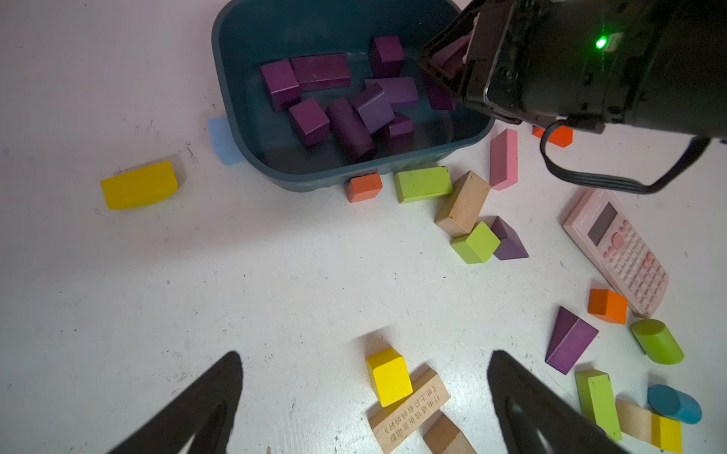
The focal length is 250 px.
Would a person facing the camera see the pink calculator at (599, 227) to the right of the purple brick at (278, 76)? Answer: no
If this photo were flipped vertically, would the pink calculator at (599, 227) appear on the left or right side of the gripper? Answer: right
